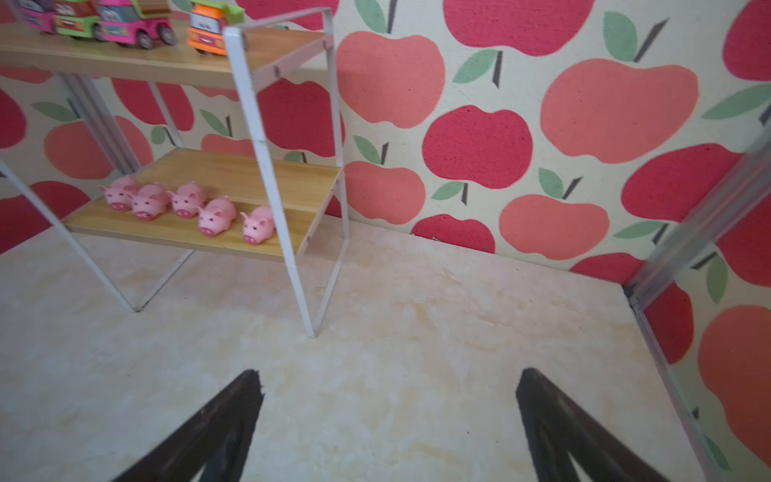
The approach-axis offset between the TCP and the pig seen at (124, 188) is twenty-six centimetres.
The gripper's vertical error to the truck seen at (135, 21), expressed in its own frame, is thirteen centimetres up.
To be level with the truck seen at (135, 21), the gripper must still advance twenty centimetres.
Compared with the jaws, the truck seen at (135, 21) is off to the left.
